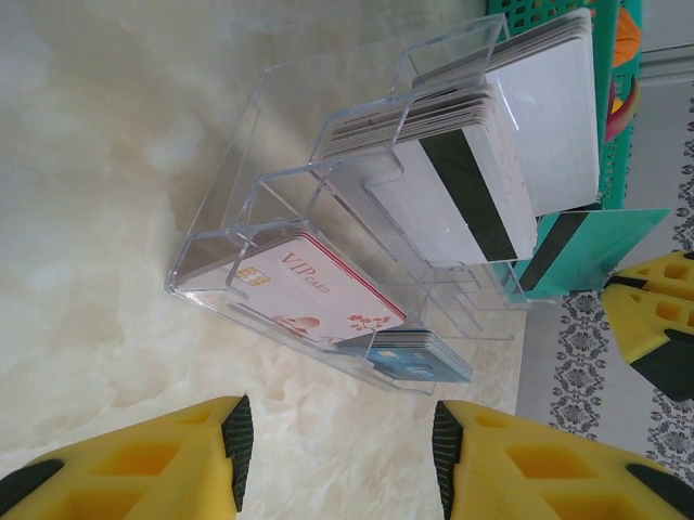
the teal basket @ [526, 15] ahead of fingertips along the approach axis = 334mm
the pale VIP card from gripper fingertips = 71mm
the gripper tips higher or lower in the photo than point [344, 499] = higher
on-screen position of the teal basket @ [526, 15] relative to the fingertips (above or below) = above
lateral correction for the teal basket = right
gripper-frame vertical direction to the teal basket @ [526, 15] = up
